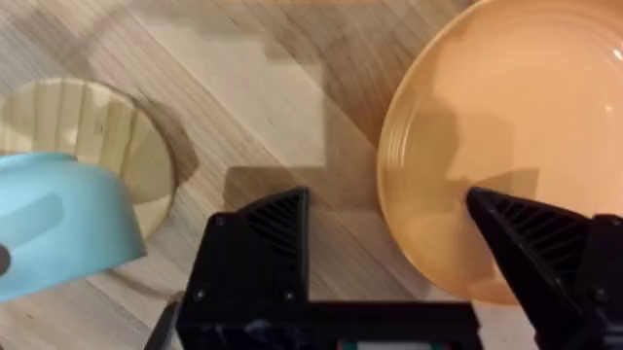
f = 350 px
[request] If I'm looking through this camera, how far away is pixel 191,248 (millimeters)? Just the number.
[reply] 215
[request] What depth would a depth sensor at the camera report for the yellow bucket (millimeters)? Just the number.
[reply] Not visible.
